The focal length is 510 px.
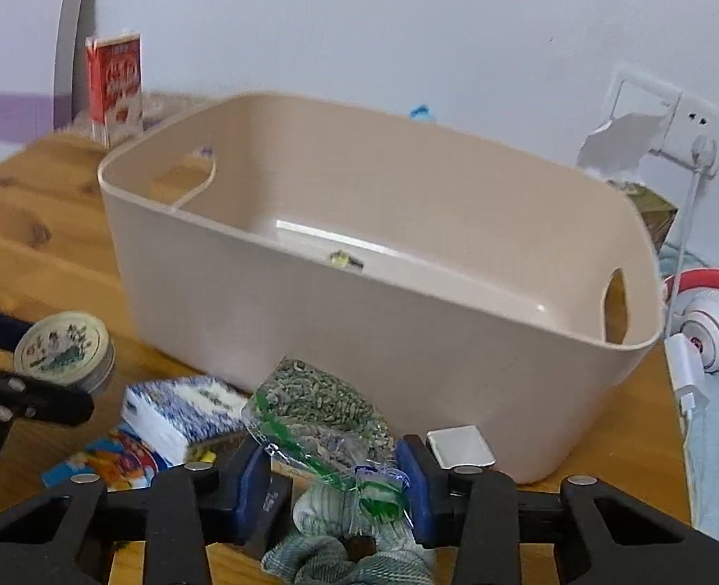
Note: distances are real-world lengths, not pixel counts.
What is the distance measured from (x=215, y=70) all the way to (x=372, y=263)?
0.48 metres

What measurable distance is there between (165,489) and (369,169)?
34.3 cm

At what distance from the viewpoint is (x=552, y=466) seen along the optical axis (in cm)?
25.5

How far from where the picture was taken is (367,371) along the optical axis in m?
0.24

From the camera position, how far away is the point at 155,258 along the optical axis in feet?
0.80

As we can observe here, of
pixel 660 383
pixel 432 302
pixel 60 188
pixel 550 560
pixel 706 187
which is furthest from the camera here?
pixel 706 187

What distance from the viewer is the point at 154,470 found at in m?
0.23

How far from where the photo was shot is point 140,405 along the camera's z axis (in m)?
0.23

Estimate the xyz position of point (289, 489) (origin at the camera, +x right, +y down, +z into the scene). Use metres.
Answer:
(-0.031, 0.088, 0.221)

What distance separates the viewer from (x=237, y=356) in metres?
0.27

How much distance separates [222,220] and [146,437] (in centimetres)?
21.2

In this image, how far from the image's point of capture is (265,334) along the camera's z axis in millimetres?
245

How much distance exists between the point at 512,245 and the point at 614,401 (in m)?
0.14

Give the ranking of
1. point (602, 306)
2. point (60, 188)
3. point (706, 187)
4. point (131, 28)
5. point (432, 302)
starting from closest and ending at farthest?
1. point (432, 302)
2. point (602, 306)
3. point (60, 188)
4. point (706, 187)
5. point (131, 28)

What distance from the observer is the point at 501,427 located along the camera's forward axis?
0.760ft

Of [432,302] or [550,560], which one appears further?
[550,560]

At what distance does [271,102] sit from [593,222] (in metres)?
0.26

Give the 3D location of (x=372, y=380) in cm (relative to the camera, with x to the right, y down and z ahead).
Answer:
(0.6, 4.1, 23.8)

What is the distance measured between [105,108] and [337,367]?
0.48 m

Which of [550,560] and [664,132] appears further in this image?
[664,132]

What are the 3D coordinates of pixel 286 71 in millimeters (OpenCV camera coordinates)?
(-100, -313, 686)

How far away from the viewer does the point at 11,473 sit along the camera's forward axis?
22.5 cm

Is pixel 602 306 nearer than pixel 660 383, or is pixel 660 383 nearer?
pixel 602 306
